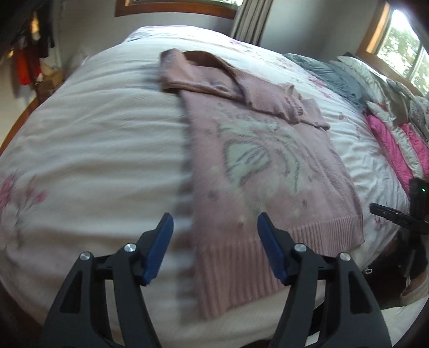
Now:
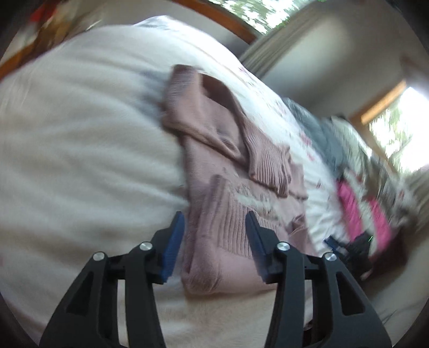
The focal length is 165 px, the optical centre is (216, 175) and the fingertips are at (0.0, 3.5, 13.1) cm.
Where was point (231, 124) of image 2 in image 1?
[222, 76]
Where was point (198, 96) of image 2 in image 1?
[186, 66]
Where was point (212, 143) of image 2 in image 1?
[205, 90]
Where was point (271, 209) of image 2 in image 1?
[277, 128]
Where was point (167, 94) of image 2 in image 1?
[160, 73]
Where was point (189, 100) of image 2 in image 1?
[177, 69]
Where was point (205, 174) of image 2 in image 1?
[201, 108]
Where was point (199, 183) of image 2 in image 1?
[196, 113]
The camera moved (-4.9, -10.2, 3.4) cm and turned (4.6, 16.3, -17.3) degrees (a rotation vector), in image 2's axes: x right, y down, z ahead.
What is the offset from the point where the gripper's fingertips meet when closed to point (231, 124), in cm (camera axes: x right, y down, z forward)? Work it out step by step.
Same point in image 1: (222, 76)
Lens distortion: too large to triangulate
Depth by eye ≈ 32.8 cm
Right of the camera ≈ 3.2 cm
Down from the camera ≈ -10.6 cm
From the fingertips = (right, down, depth) − fingertips = (3.2, -10.6, 32.8) − (0.0, 3.5, 13.1) = (3.2, -14.1, 19.7) cm
Would the fingertips close on that exact spot? no
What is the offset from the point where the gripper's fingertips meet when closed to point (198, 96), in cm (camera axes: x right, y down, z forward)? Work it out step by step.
Same point in image 1: (186, 66)
Lens distortion: too large to triangulate
Depth by eye ≈ 25.9 cm
Right of the camera ≈ -3.1 cm
Down from the camera ≈ -13.7 cm
From the fingertips = (right, down, depth) − fingertips = (-3.1, -13.7, 25.9) − (0.0, 3.5, 13.1) = (-3.1, -17.2, 12.8) cm
Would the fingertips close on that exact spot? no
